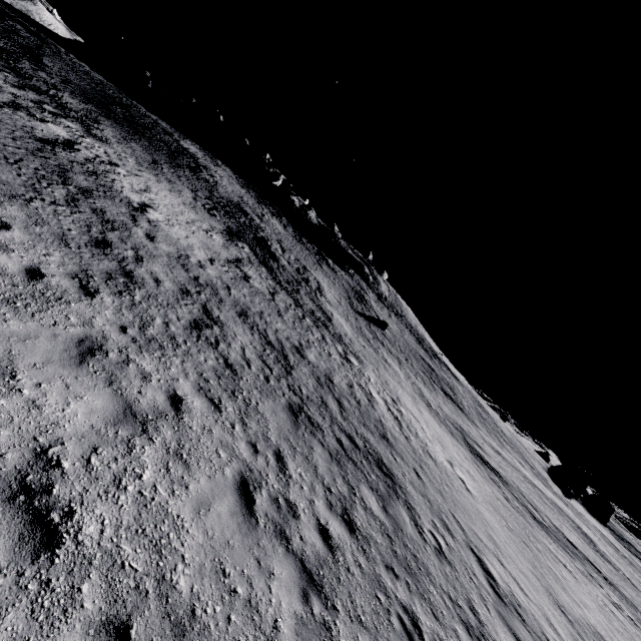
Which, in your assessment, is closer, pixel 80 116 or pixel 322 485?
pixel 322 485

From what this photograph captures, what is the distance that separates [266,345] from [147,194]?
1287cm

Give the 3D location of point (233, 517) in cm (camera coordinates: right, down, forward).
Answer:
(-144, 327, 533)

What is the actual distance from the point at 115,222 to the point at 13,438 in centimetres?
1094

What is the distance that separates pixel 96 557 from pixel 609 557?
52.1 meters

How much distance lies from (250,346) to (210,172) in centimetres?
3503

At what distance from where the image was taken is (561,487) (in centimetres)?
6512

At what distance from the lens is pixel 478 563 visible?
10.5 meters

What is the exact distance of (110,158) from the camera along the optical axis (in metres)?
19.4

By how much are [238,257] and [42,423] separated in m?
19.1

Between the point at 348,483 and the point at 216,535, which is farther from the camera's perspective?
the point at 348,483

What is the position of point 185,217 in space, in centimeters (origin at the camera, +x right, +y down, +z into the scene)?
(-879, -670, 2092)

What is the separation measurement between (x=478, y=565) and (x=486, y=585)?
75 cm

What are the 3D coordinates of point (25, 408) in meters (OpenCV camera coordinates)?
(-4.06, 1.21, 4.41)

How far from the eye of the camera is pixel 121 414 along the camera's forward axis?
5.46 m

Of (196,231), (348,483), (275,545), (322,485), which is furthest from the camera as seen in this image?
(196,231)

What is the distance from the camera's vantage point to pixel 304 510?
6.72 metres

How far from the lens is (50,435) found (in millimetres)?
4348

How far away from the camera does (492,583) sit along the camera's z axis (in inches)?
393

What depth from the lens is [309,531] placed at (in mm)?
6312

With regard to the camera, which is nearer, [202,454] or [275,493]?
[202,454]

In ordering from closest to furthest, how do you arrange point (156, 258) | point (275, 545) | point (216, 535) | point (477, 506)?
1. point (216, 535)
2. point (275, 545)
3. point (156, 258)
4. point (477, 506)

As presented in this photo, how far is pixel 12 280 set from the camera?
6.25 meters
